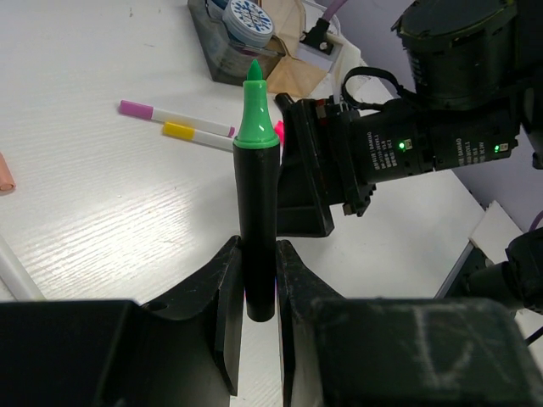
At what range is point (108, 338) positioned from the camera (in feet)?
0.10

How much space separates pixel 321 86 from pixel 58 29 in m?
0.33

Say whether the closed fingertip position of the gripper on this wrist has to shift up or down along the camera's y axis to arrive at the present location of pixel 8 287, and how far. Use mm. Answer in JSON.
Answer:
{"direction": "down", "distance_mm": 35}

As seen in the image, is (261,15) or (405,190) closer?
(261,15)

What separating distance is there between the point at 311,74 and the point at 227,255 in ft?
1.31

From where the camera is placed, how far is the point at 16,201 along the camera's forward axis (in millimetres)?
241

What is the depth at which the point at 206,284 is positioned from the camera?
9.1 cm

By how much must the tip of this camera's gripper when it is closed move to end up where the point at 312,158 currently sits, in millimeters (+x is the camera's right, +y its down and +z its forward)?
(33, -52, 86)

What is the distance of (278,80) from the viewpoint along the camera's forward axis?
449 millimetres

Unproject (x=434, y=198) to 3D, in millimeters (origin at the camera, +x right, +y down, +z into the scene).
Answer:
(273, -16, 560)

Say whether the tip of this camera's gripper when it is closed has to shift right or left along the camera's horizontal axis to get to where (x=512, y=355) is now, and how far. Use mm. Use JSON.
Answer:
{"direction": "right", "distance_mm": 30}

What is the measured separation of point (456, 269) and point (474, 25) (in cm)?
41.0

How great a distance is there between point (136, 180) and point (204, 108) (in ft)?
0.43

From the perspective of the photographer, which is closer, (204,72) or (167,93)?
(167,93)

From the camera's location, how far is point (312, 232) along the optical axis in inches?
10.16

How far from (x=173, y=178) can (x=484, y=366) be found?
0.32 meters

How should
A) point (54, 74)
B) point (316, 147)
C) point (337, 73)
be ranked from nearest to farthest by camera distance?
1. point (316, 147)
2. point (337, 73)
3. point (54, 74)

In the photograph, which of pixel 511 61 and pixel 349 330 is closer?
pixel 349 330

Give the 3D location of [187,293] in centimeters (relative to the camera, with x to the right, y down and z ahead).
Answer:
(-2.2, 2.2, 8.4)

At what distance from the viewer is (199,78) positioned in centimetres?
40.7

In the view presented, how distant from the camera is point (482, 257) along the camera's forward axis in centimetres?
53.4

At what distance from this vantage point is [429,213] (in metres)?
0.53

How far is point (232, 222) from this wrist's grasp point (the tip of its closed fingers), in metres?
0.18

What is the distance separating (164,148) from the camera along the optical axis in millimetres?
331

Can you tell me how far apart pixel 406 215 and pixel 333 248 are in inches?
6.81

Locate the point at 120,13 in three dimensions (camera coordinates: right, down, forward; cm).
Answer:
(-18.3, -23.2, 39.0)

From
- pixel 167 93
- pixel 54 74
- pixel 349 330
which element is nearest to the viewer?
pixel 349 330
